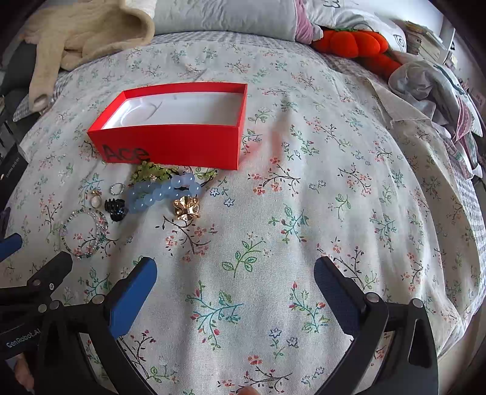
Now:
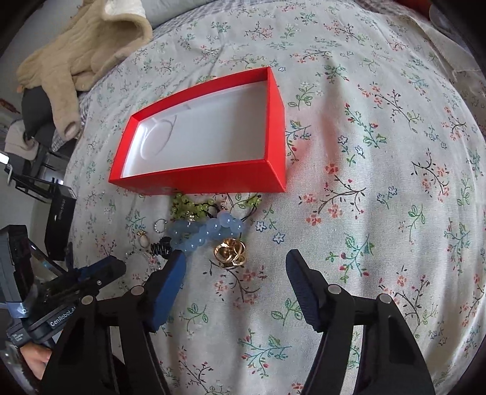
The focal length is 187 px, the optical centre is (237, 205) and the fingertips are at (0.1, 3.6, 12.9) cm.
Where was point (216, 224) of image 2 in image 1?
[179, 180]
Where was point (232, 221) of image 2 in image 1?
[193, 181]
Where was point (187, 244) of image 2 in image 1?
[146, 198]
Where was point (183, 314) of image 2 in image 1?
[126, 270]
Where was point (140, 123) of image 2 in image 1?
[128, 99]
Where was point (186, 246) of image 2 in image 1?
[143, 200]
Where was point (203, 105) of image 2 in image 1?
[188, 99]
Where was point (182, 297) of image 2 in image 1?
[128, 252]
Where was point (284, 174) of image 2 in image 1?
[238, 157]
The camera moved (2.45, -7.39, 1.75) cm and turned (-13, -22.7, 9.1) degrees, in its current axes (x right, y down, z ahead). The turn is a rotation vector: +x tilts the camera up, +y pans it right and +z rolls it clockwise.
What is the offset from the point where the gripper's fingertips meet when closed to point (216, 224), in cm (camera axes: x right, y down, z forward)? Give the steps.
Same point in image 1: (179, 180)
Lens distortion: small
Without the rotation = (179, 180) rotated by (13, 22.7, -9.1) degrees = (247, 140)
Disparity in y = 140 - 224 = -84 px
Pixels from centre = 140 - 205 = -65 px
Depth = (focal length * move down - pixels from centre * move ahead) / disparity = (187 * (-7.39) - (-65) * 1.75) / (-84) = (-1381.93 - (-113.75)) / (-84) = -1268.18 / (-84) = 15.1 cm
Right of the camera = (x - centre x) * depth / focal length = (216 - 237) * 15.1 / 187 = -1.7 cm
Down from the camera = (y - centre y) * depth / focal length = (224 - 205) * 15.1 / 187 = 1.5 cm
From the fingertips = (right, down, depth) - fingertips = (-1.7, 1.5, 15.1) - (0.1, 3.6, 12.9) = (-1.8, -2.1, 2.2) cm
Is that point where the fingertips would close? no
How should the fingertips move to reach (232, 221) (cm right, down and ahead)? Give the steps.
Same point in image 1: (193, 181)
Lens distortion: small
Without the rotation = (193, 181) rotated by (13, 22.7, -9.1) degrees = (261, 138)
Disparity in y = 138 - 221 = -83 px
Pixels from centre = 138 - 205 = -67 px
Depth = (focal length * move down - pixels from centre * move ahead) / disparity = (187 * (-7.39) - (-67) * 1.75) / (-83) = (-1381.93 - (-117.25)) / (-83) = -1264.68 / (-83) = 15.2 cm
Right of the camera = (x - centre x) * depth / focal length = (232 - 237) * 15.2 / 187 = -0.4 cm
Down from the camera = (y - centre y) * depth / focal length = (221 - 205) * 15.2 / 187 = 1.3 cm
From the fingertips = (right, down, depth) - fingertips = (-0.4, 1.3, 15.2) - (0.1, 3.6, 12.9) = (-0.5, -2.3, 2.3) cm
Is that point where the fingertips would close? no
